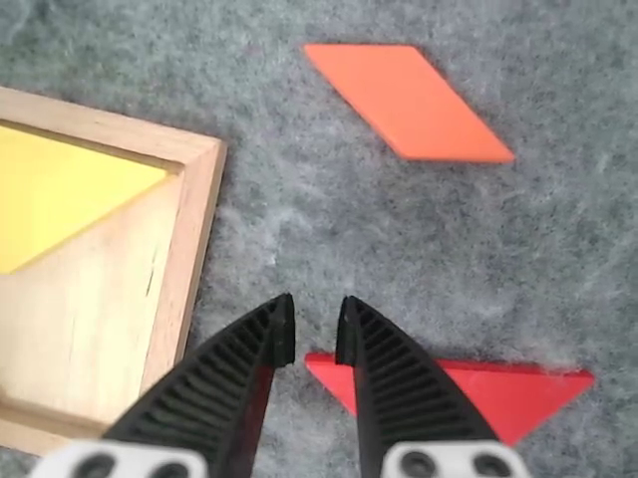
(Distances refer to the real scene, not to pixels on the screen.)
point-to-point distance pixel x=125, y=421–pixel x=390, y=69 = 12.0 cm
pixel x=125, y=421 observed depth = 7.8 cm
depth reading for pixel x=628, y=81 = 14.6 cm
pixel x=420, y=394 observed depth = 9.1 cm
pixel x=138, y=207 distance to camera = 15.7 cm
pixel x=341, y=146 distance from viewpoint = 15.3 cm
